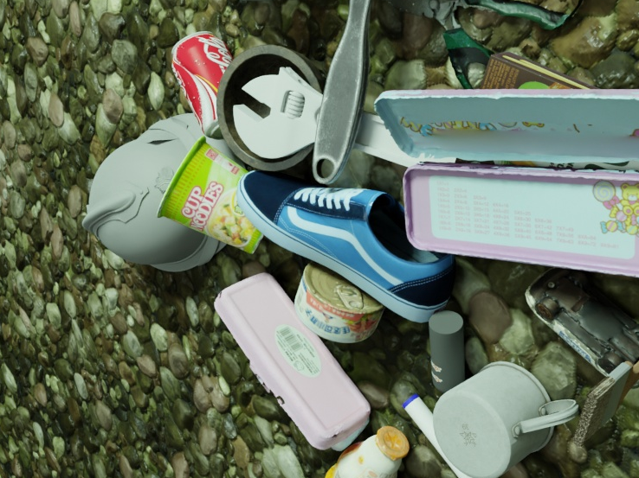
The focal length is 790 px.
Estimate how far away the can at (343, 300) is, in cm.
76.7
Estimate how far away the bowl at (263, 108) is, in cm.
78.8
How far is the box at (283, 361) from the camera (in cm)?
85.6
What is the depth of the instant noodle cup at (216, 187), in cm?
83.4
